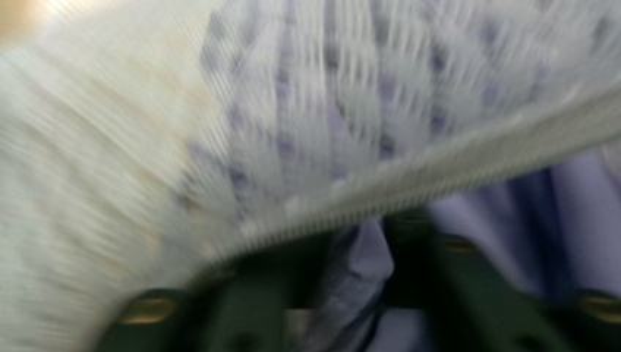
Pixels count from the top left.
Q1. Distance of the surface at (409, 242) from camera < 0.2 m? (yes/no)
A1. yes

